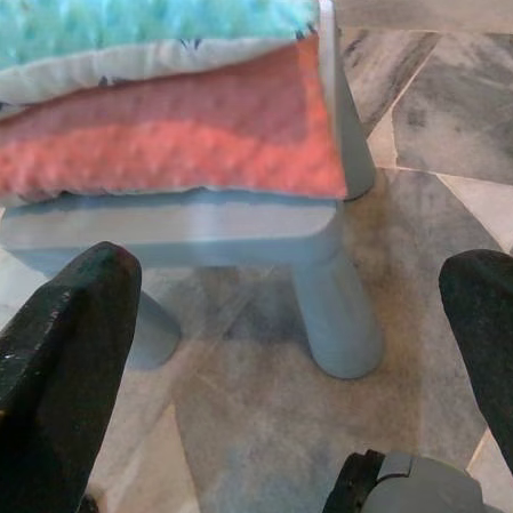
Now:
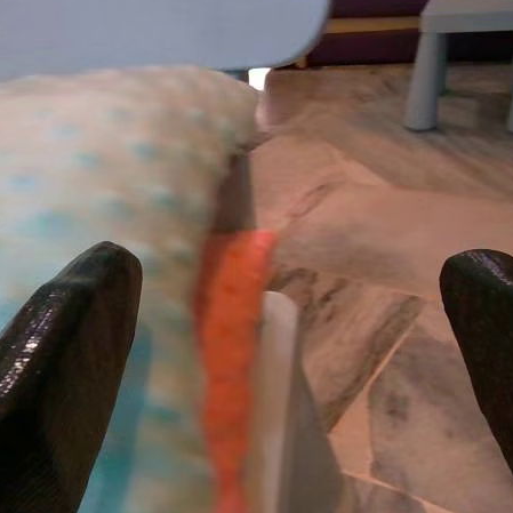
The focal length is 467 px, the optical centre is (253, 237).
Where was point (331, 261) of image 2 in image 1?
[353, 14]
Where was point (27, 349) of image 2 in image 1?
on the gripper
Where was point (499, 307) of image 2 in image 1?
on the gripper
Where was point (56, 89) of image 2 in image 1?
out of view
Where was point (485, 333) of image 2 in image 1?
on the gripper
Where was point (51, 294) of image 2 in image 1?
on the gripper
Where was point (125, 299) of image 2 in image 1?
on the gripper
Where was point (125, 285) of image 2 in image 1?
on the gripper
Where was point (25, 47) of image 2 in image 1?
out of view
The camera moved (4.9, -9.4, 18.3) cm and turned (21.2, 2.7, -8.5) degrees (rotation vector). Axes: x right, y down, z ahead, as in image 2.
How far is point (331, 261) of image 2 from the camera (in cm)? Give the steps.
Match in image 1: (353, 14)
Lens distortion: small
Without the rotation = (353, 14) rotated by (-21.2, -2.7, 8.5) degrees = (339, 216)
Parallax in y = 216 - 261 = -45 px
Pixels from centre = 216 - 237 = -21 px
Depth = (focal length · move down - pixels from centre · move ahead) / parallax = (467 · (-9.4) - (-21) · 18.3) / (-45) = (-4389.8 - (-384.3)) / (-45) = -4005.5 / (-45) = 89.0 cm
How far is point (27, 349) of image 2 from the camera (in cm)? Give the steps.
Match in image 1: it moves with the camera, so can't triangulate
Depth ≈ 6.3 cm
